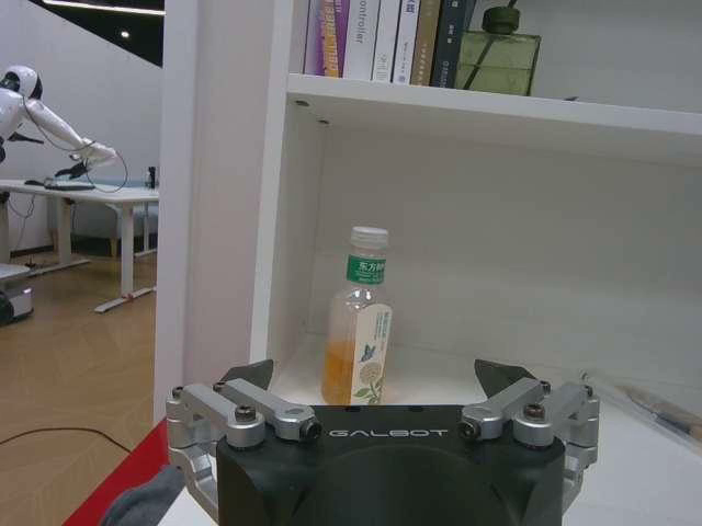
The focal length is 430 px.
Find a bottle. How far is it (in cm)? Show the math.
Position in the image: (359, 312)
Edges: (330, 313), (390, 320)
Apparent span = √((390 − 330)² + (320 − 313)²) = 60 px
Actual span ≈ 6.5 cm
Depth = focal length × actual span / apparent span = 430 × 6.5 / 60 = 46.6 cm
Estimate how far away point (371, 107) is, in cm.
44.8
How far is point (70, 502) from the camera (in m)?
1.253
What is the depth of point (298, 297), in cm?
60.9
